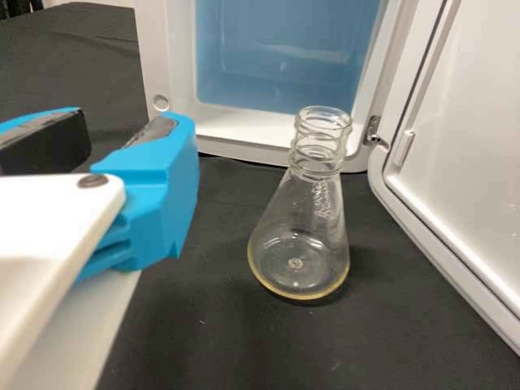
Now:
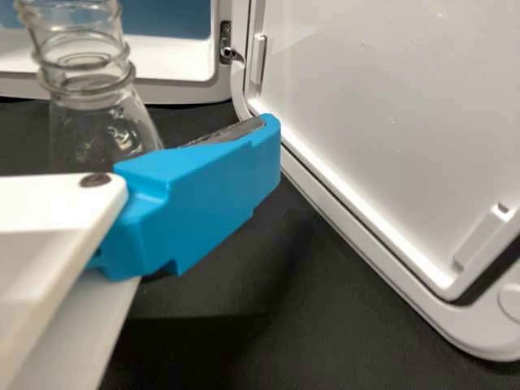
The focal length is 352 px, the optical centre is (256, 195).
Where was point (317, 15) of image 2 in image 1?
[467, 125]
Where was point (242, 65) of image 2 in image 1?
[386, 149]
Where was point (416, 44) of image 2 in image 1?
out of view
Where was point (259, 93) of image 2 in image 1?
[398, 172]
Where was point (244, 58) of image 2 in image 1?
[390, 145]
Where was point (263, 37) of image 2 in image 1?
[412, 134]
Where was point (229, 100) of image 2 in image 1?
[364, 172]
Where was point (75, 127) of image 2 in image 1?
[295, 190]
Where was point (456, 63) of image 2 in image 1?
out of view
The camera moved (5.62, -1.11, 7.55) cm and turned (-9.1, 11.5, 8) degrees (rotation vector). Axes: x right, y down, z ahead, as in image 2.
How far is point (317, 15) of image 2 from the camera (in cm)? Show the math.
Same point in image 1: (467, 125)
Lens distortion: small
Without the rotation = (467, 125) rotated by (9.1, -11.5, -8) degrees = (373, 51)
Shift in x = 373 − 317 = 56 px
Pixels from centre = 373 − 256 = 117 px
Depth = (focal length × move right − pixels from centre × move ahead) / shift = (352 × 5.62 − 117 × 7.55) / 56 = (1978.24 − 883.35) / 56 = 1094.89 / 56 = 19.6 cm
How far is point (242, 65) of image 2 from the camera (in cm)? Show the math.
Same point in image 1: (386, 149)
Lens distortion: small
Without the rotation = (386, 149) rotated by (9.1, -11.5, -8) degrees = (302, 81)
Shift in x = 302 − 242 = 60 px
Pixels from centre = 302 − 256 = 46 px
Depth = (focal length × move right − pixels from centre × move ahead) / shift = (352 × 5.62 − 46 × 7.55) / 60 = (1978.24 − 347.3) / 60 = 1630.94 / 60 = 27.2 cm
